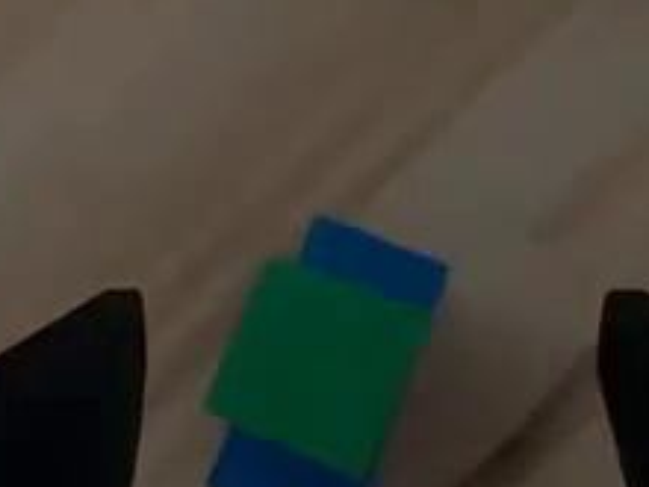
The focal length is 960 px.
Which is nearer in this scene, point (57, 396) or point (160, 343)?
point (57, 396)

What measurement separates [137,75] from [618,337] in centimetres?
16.7

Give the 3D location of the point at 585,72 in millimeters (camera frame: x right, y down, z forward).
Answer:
(63, -42, 232)

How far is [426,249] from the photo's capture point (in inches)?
9.00

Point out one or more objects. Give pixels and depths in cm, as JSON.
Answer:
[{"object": "blue block", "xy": [287, 485], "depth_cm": 19.7}]

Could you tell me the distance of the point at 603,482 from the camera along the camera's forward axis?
21.8cm

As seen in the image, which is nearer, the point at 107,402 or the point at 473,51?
the point at 107,402

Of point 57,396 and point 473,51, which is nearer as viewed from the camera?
point 57,396

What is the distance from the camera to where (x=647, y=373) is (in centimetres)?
9.7

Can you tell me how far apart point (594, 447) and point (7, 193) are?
15.4 centimetres

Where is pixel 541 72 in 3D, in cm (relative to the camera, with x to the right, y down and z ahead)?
(5.3, -4.2, 23.3)

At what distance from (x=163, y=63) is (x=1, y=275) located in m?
0.067

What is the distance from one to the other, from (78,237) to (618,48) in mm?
140

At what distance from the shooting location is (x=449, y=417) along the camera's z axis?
0.730ft

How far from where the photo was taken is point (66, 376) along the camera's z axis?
0.082 m

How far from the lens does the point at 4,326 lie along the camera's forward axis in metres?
0.234

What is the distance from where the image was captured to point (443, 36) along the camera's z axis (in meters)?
0.236

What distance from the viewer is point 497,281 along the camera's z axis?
0.742 feet
